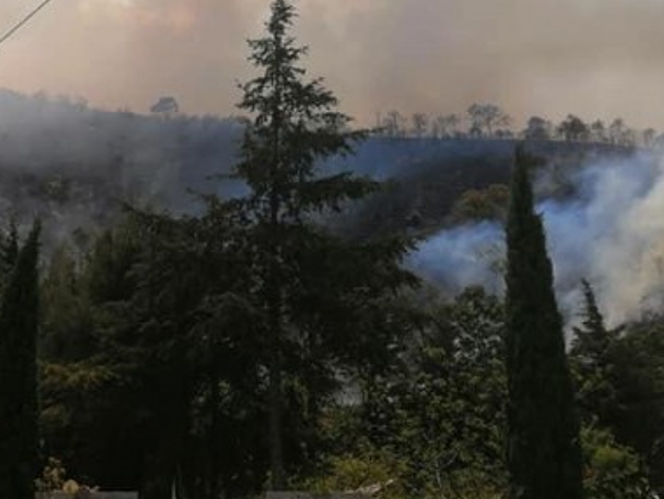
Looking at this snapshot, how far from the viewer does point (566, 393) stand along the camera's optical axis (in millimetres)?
15762

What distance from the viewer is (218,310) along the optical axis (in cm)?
2466

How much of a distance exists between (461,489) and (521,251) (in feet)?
18.3

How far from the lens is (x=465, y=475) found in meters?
20.8

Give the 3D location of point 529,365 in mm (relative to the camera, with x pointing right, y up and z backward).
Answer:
(2964, -1745, -15919)

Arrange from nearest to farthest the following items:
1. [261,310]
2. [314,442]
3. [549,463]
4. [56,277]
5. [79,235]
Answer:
[549,463]
[261,310]
[314,442]
[56,277]
[79,235]

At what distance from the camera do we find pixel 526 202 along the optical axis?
17154 millimetres

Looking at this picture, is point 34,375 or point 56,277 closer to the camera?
point 34,375

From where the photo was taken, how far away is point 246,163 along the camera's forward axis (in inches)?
1092

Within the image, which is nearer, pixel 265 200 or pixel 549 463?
pixel 549 463

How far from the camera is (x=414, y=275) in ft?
91.0

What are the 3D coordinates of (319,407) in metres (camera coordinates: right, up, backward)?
(-0.39, -4.59, -30.07)

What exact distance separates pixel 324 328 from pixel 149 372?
5.44 metres

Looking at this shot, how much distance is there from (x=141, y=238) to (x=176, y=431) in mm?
5679

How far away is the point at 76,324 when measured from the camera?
32950 mm

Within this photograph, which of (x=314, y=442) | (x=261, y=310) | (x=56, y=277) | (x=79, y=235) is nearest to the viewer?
(x=261, y=310)

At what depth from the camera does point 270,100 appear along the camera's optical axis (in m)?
28.1

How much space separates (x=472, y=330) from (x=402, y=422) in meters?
22.2

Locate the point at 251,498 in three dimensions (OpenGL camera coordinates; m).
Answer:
(-2.04, -6.22, -25.71)

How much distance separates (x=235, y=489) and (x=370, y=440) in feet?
17.6

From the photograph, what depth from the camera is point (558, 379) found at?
15.8 meters

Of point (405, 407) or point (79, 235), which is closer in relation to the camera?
point (405, 407)

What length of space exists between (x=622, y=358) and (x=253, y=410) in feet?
111
